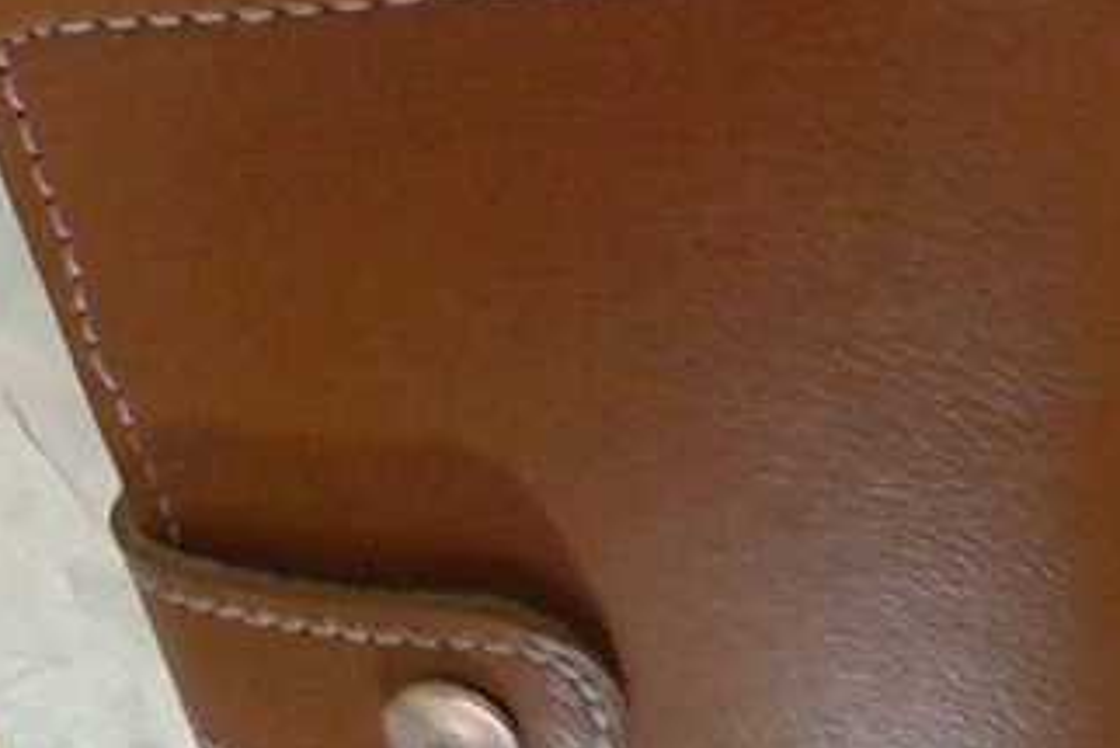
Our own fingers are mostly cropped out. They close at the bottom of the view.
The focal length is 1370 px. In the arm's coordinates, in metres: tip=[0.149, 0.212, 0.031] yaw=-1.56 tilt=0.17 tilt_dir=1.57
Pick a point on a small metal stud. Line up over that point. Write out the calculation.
Small metal stud: pixel (453, 735)
Where the gripper would land: (667, 706)
Error right in the picture ≈ -0.014 m
Error up in the picture ≈ -0.001 m
Picture right, in the arm's axes = (cos(yaw), sin(yaw)) = (cos(-1.56), sin(-1.56)) = (0.011, -1.000)
Picture up, in the arm's axes = (-sin(yaw), cos(yaw)) = (1.000, 0.011)
Move = error right × picture right + error up × picture up = -0.014 × (0.011, -1.000) + (-0.001) × (1.000, 0.011) = (-0.001, 0.014) m
Target = tip + move = (0.149, 0.212) + (-0.001, 0.014) = (0.148, 0.226) m
Length of the move = √((-0.001)² + 0.014²) = 0.014 m
Lined up to begin with (within 0.02 m)? 0.014 < 0.02, so yes
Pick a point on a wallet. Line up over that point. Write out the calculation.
Wallet: pixel (631, 300)
Where the gripper would land: (667, 706)
Error right in the picture ≈ -0.002 m
Error up in the picture ≈ 0.032 m
Picture right, in the arm's axes = (cos(yaw), sin(yaw)) = (cos(-1.56), sin(-1.56)) = (0.011, -1.000)
Picture up, in the arm's axes = (-sin(yaw), cos(yaw)) = (1.000, 0.011)
Move = error right × picture right + error up × picture up = -0.002 × (0.011, -1.000) + 0.032 × (1.000, 0.011) = (0.032, 0.002) m
Target = tip + move = (0.149, 0.212) + (0.032, 0.002) = (0.181, 0.214) m
Length of the move = √(0.032² + 0.002²) = 0.032 m
Lined up to begin with (within 0.02 m)? 0.032 ≥ 0.02, so no
